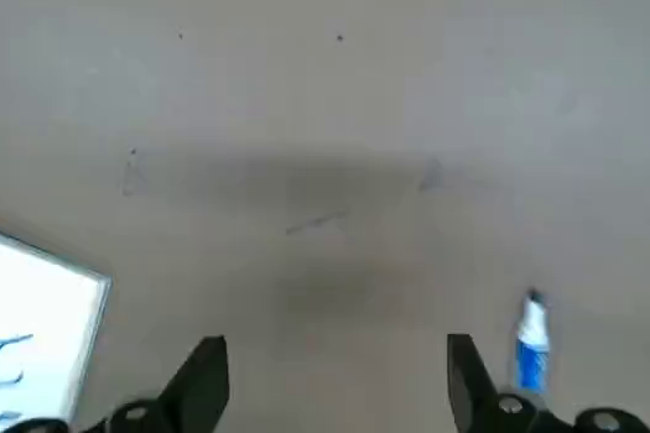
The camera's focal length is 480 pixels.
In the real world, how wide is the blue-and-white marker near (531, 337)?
1.9 cm
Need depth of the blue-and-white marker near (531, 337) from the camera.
29.3 cm
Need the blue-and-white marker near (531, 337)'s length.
6.5 cm
